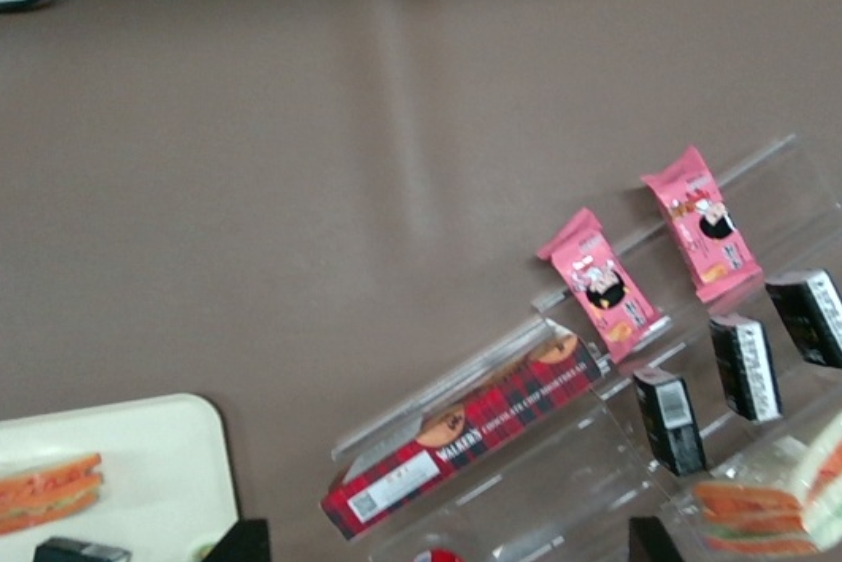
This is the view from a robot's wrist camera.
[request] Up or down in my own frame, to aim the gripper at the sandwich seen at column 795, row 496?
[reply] down
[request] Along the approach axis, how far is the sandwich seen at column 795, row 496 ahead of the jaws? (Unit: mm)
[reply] 177 mm
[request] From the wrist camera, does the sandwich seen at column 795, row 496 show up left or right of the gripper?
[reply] right
